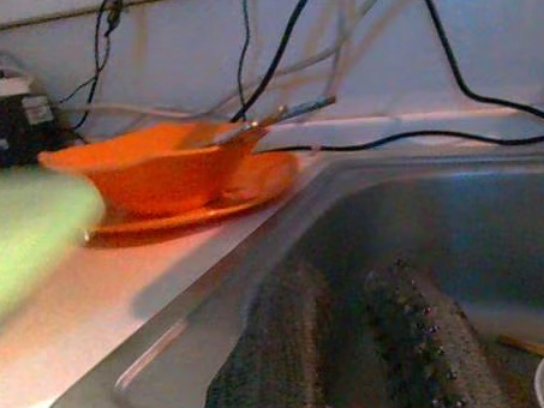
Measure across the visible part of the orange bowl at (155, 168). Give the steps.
True span: about 15.7 cm
Edges: (51, 168), (235, 168)
Span in the image = 235 - 51 = 184 px
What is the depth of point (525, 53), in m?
0.48
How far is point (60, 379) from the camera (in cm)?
21.4
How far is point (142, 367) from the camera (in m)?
0.21
